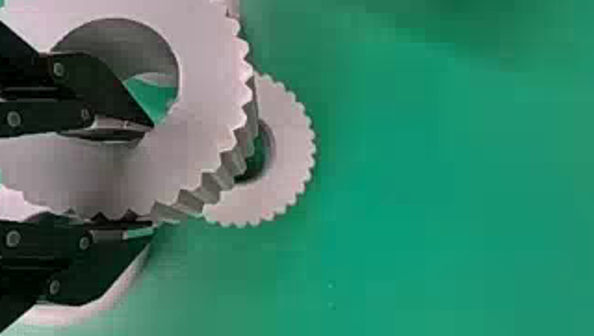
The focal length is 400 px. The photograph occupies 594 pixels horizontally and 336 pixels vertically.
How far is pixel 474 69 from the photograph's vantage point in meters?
0.361

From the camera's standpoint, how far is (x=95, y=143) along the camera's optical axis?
0.481 ft

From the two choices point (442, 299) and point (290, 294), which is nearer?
point (290, 294)

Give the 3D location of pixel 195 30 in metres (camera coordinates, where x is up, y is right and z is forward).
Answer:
(0.051, -0.037, 0.152)

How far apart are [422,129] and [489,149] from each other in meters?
0.073

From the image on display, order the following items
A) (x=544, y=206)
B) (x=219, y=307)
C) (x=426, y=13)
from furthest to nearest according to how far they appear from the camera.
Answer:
(x=544, y=206)
(x=426, y=13)
(x=219, y=307)

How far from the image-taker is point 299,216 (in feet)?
1.092

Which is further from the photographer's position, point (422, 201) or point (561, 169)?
point (561, 169)

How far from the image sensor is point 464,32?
35.8 centimetres

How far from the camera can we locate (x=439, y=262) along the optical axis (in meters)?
0.362

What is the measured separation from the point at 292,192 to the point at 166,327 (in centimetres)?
15.1

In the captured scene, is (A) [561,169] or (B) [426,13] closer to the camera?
(B) [426,13]

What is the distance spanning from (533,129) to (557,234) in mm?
112

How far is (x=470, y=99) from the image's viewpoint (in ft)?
1.188

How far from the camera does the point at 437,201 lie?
0.359 m

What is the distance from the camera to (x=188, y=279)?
316 mm

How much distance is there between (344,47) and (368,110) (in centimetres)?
5.6

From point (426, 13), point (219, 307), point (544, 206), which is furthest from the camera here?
point (544, 206)

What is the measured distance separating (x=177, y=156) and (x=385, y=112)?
236mm

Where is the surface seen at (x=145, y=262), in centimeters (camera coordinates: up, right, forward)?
(-7.2, -11.5, 30.8)

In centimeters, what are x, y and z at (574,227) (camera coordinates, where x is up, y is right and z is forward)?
(-6.1, 28.5, 39.3)

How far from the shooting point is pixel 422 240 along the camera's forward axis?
0.357m

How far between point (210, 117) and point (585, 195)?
0.413 meters
